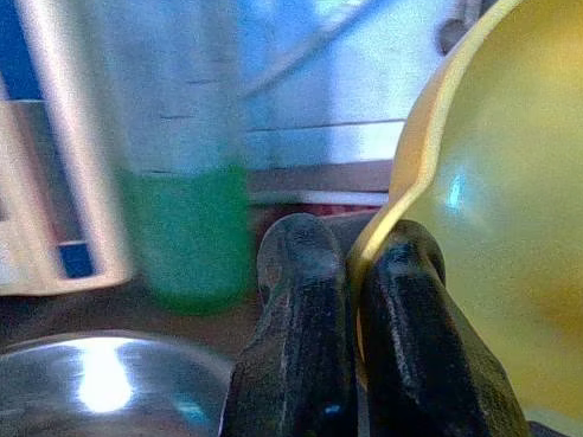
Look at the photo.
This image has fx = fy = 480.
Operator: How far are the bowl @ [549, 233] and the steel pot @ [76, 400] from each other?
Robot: I get 0.187 m.
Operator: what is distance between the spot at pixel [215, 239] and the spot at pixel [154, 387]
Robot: Just about 0.083 m.
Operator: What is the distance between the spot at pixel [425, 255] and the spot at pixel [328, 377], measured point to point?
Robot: 0.032 m or so.
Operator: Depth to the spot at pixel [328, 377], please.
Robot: About 0.060 m from the camera.
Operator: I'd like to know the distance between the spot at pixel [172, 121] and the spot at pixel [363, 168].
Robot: The distance is about 0.254 m.
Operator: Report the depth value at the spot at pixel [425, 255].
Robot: Somewhere near 0.082 m.
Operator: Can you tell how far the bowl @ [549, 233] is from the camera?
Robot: Approximately 0.149 m.
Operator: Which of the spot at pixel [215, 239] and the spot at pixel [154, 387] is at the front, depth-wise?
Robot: The spot at pixel [154, 387], I think.
